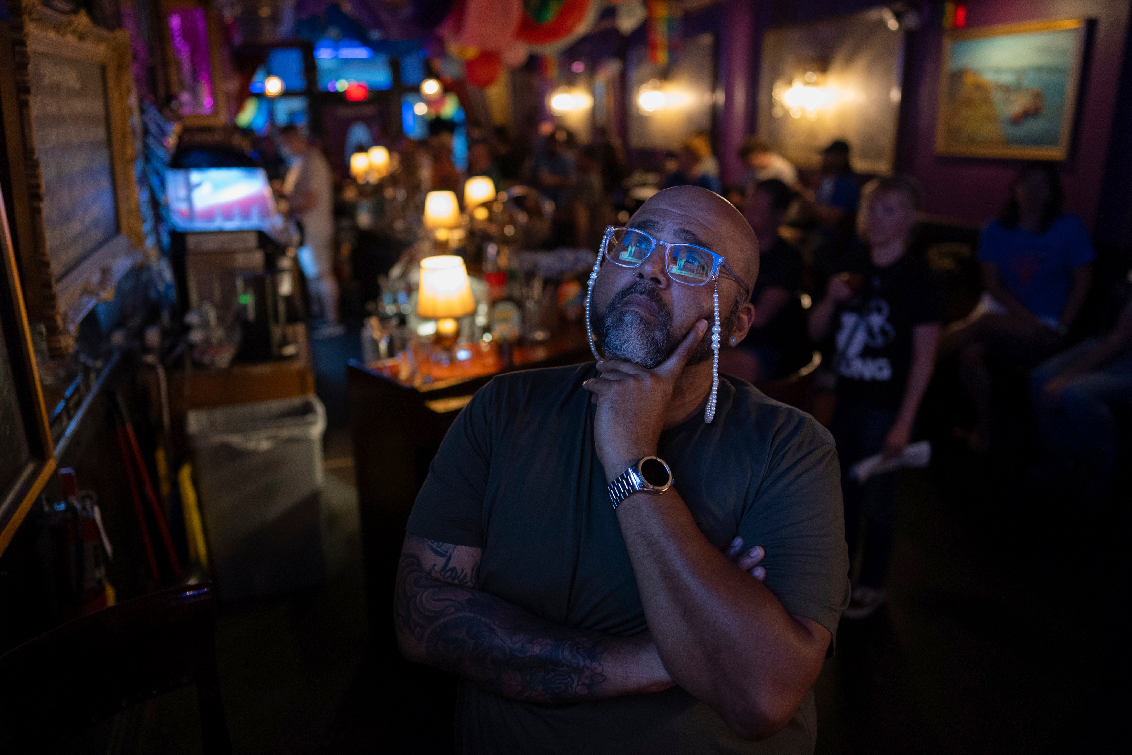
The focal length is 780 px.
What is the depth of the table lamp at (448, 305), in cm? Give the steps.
Edge pixels: (445, 255), (445, 347)
Real span ≈ 32.8 cm
Span in pixels = 347 - 255 = 92 px
Distance = focal length * real span / span in pixels = 780 * 32.8 / 92 = 278.1 cm
